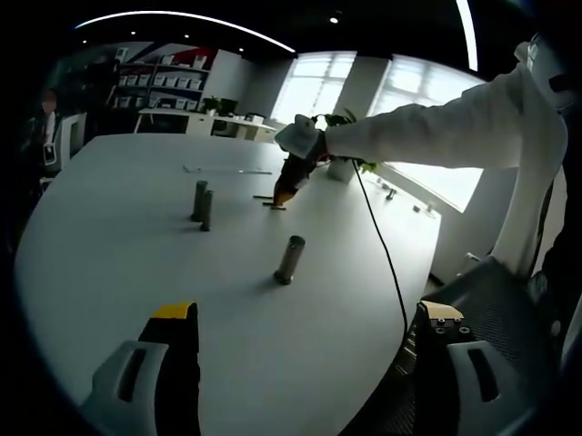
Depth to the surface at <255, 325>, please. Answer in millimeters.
174 mm.
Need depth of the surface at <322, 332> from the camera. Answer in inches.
7.5 in.
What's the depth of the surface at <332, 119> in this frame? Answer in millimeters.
832 mm.
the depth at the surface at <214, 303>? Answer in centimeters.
17.6 cm.
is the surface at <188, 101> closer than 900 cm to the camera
Yes.
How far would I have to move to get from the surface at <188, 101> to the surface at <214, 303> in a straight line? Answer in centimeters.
567.7 cm.
